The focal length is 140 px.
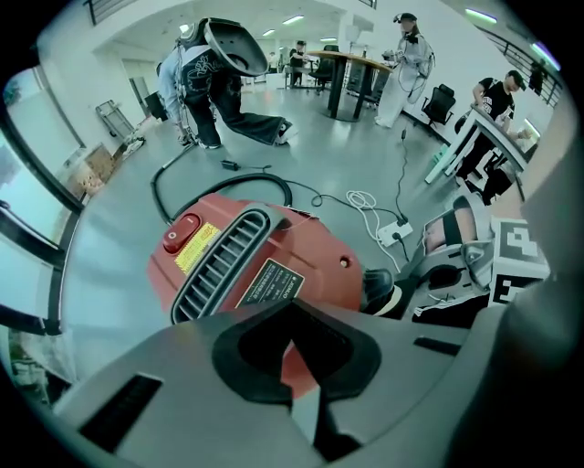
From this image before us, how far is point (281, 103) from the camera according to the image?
1.768 meters

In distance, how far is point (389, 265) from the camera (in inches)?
22.83

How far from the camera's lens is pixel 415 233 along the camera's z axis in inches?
26.16

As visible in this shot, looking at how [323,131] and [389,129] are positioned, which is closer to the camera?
[323,131]

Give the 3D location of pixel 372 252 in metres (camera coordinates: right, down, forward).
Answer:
(0.391, 0.097, 0.610)

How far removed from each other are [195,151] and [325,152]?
3.775 feet

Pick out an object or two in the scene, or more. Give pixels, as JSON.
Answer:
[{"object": "yellow sticker", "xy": [197, 246]}, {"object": "black rectangular label plate", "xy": [271, 281]}, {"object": "floor", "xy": [113, 228]}]

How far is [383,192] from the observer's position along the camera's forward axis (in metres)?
0.803

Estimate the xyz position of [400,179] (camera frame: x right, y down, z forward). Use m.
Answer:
(0.855, -0.417, 0.891)

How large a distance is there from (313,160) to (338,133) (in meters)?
0.629

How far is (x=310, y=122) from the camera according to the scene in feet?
4.338

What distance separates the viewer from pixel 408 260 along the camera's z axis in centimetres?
58.7

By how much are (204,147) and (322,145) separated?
1.035m

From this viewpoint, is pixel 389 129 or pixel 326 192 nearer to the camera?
pixel 326 192

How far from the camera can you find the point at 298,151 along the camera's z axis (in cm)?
98.0

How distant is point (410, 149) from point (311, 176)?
1.482m

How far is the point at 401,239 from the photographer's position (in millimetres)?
633

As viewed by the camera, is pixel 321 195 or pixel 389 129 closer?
pixel 321 195
